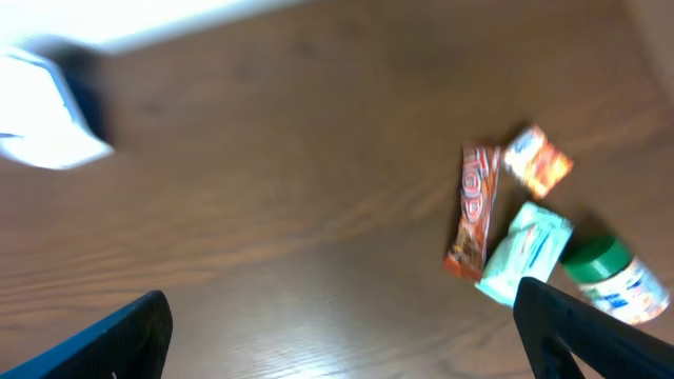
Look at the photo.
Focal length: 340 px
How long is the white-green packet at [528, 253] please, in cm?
12.4 cm.
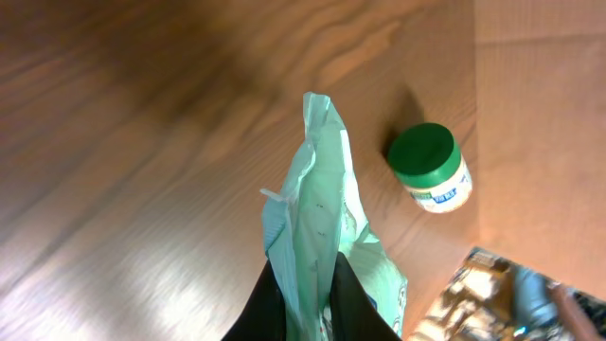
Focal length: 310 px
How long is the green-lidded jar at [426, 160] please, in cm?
10.0 cm.
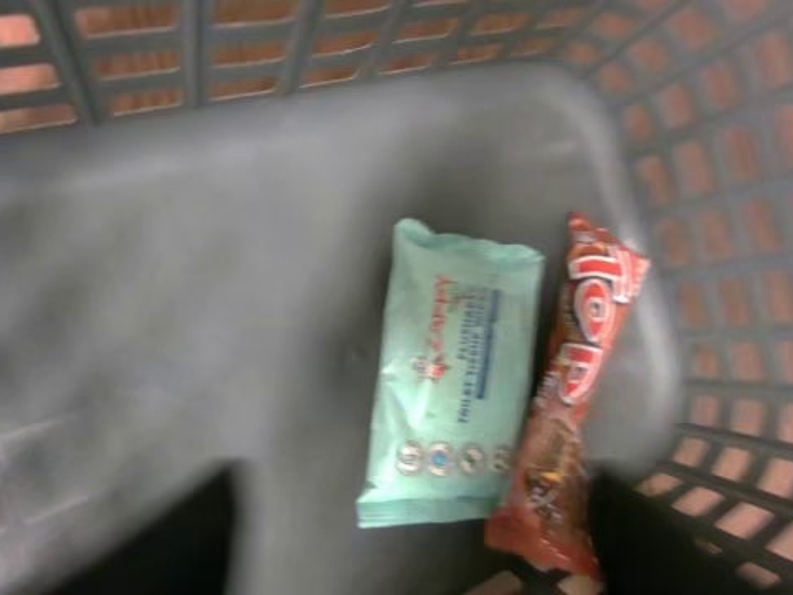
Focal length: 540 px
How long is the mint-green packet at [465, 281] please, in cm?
12.5 cm.
